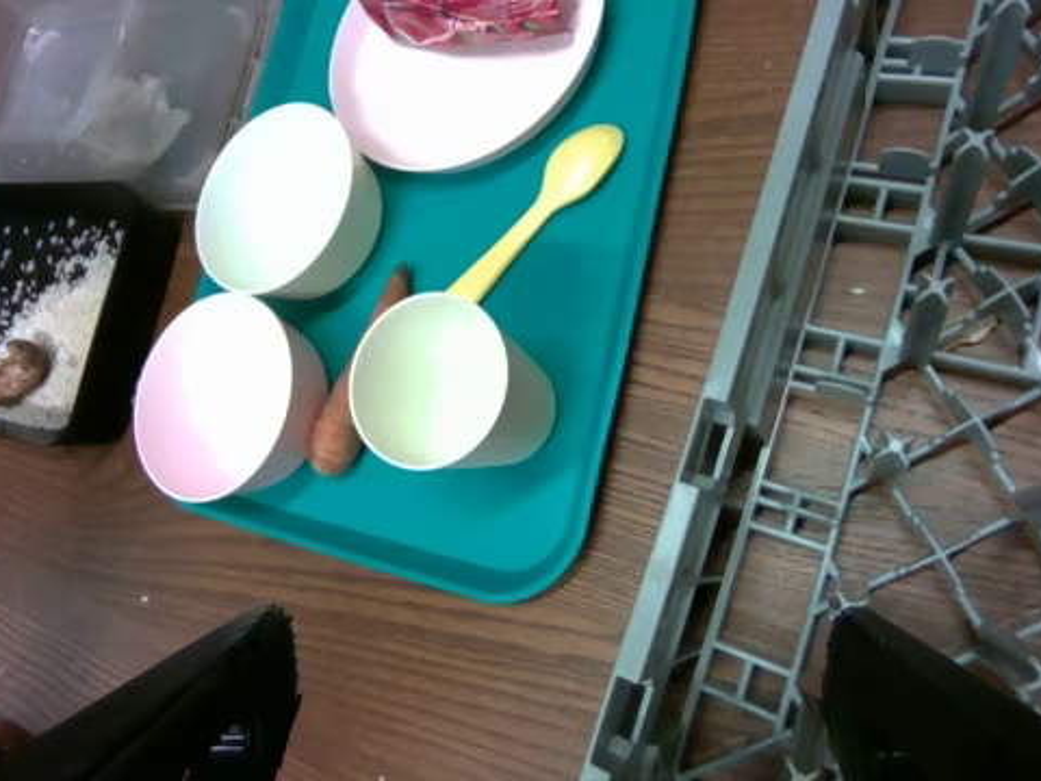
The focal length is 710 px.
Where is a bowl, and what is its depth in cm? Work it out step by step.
Pixel: (233, 380)
Edge pixels: (151, 479), (299, 332)
Size in the image = sqrt((299 - 151)**2 + (479 - 332)**2) = 209 px
Physical size ~ 12.4 cm
Distance from the camera = focal length * physical size / size in the image = 710 * 12.4 / 209 = 42.1 cm
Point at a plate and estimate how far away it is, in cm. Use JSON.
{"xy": [437, 107], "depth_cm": 42.9}
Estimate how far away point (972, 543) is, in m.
0.28
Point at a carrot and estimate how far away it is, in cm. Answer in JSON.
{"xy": [335, 430], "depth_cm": 38.2}
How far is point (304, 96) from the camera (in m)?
0.48
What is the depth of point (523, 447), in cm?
33.4
